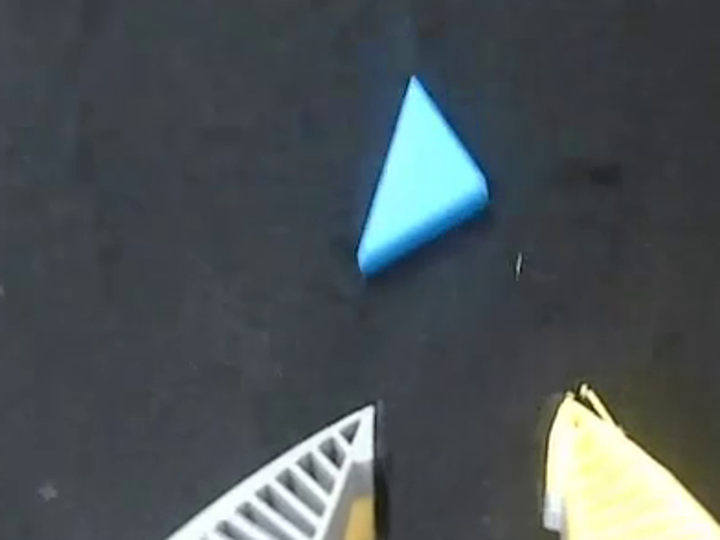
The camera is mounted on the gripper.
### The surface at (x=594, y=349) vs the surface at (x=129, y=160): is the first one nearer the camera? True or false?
True.

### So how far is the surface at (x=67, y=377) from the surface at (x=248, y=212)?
About 2.2 inches.

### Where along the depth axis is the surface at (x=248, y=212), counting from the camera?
About 8.0 inches.

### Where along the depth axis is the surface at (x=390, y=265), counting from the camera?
About 7.5 inches.

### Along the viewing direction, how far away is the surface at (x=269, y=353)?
About 7.4 inches.

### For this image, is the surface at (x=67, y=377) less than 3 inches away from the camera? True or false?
False.

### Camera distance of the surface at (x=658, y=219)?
About 7.2 inches.

